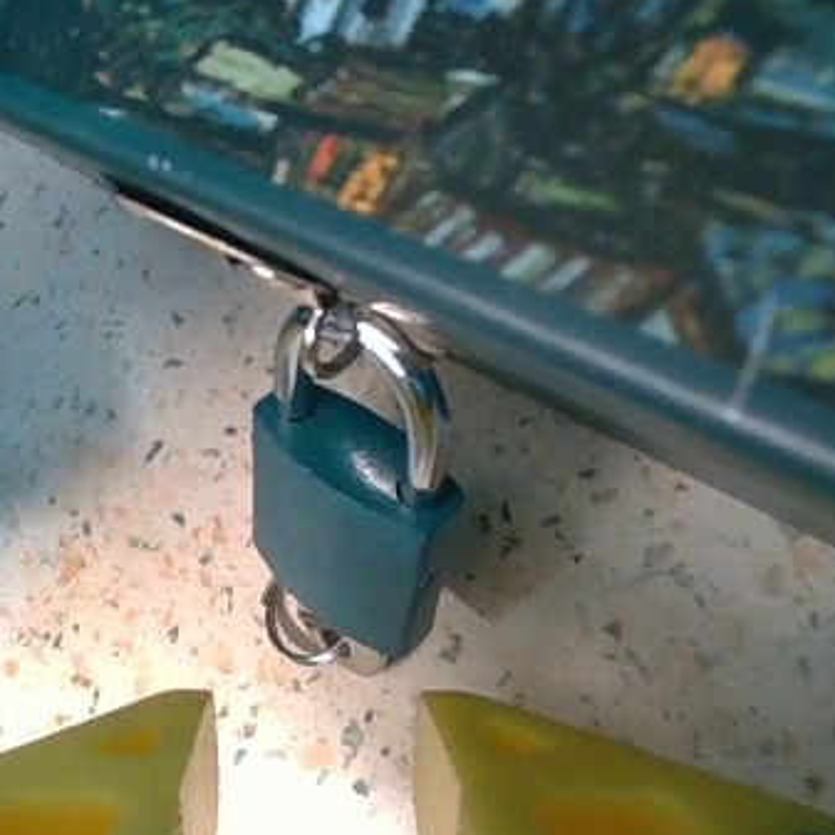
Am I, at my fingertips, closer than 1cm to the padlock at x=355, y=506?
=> no
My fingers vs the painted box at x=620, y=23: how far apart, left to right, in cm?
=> 1.7 to the right
